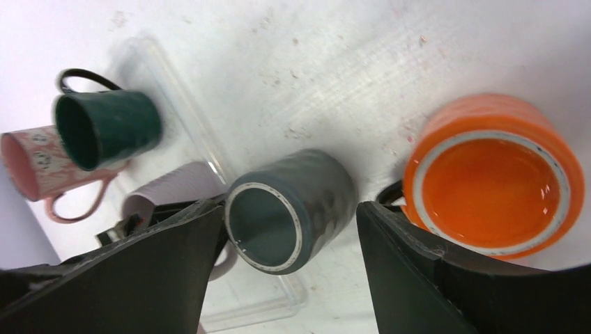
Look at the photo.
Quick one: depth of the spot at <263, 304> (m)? 0.400 m
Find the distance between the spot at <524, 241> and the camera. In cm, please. 15.3 cm
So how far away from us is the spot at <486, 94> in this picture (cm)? 20.9 cm
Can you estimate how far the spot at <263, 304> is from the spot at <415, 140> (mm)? 291 mm
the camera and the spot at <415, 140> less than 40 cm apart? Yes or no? Yes
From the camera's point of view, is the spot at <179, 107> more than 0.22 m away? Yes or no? Yes
